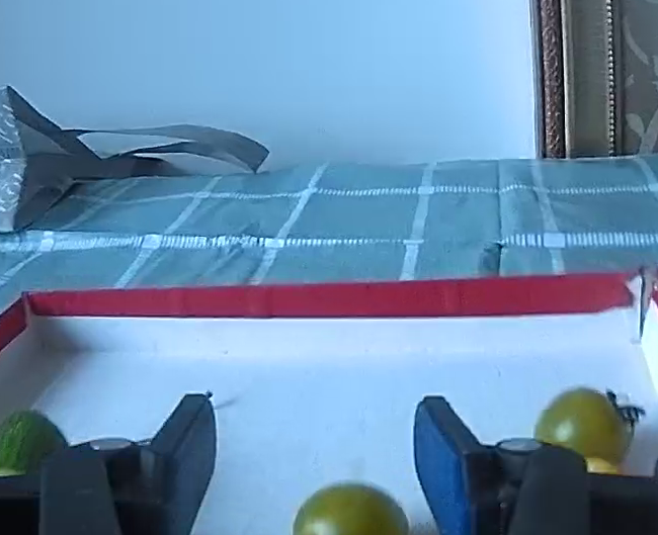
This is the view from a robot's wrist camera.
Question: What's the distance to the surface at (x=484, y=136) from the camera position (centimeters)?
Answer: It's roughly 73.9 centimeters from the lens.

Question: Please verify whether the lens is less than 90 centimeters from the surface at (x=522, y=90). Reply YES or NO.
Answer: YES

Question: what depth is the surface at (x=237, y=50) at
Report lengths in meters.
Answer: 0.770 meters.

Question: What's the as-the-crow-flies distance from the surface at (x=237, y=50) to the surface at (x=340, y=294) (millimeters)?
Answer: The distance is about 491 millimeters.

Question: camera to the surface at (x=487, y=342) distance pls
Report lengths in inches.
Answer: The surface at (x=487, y=342) sits about 13.4 inches away.

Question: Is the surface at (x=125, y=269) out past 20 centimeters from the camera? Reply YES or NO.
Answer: YES

